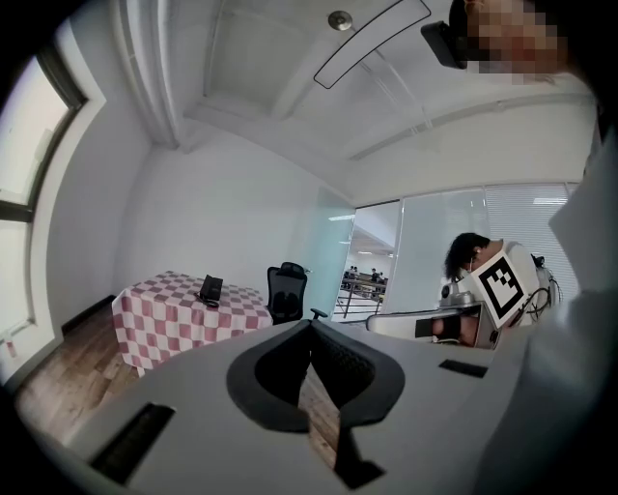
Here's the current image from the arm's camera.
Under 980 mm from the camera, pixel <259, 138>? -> No.
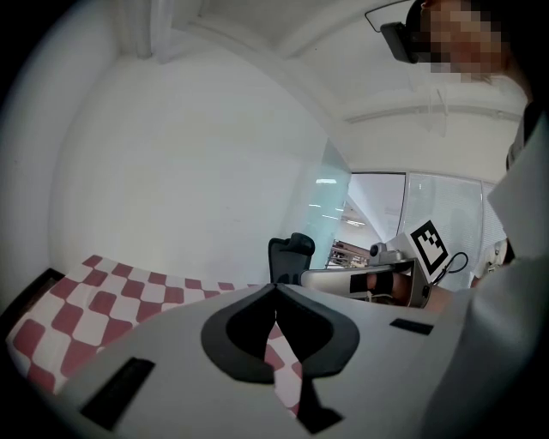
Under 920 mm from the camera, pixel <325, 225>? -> No.
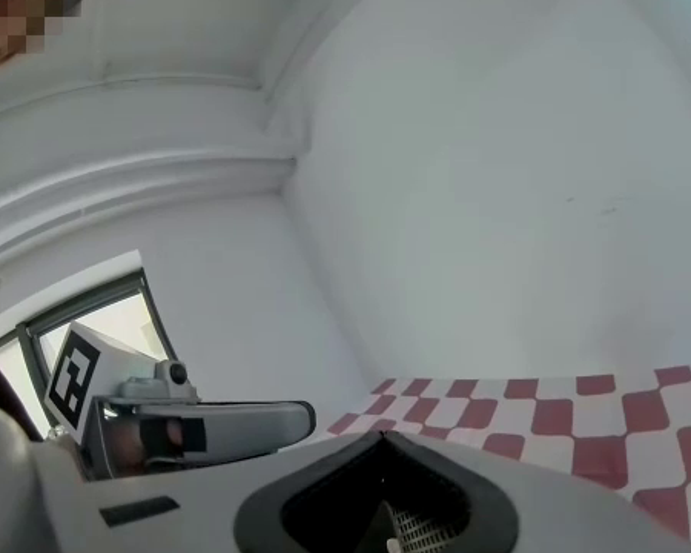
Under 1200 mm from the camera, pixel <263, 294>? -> No.
